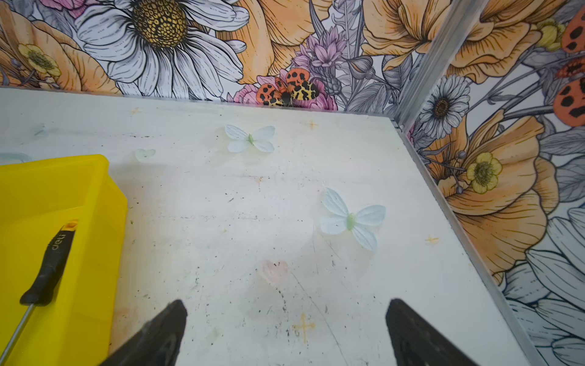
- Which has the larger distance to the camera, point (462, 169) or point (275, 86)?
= point (275, 86)
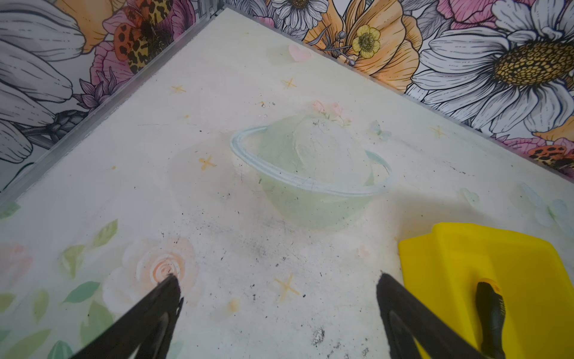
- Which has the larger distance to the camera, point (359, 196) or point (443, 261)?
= point (359, 196)
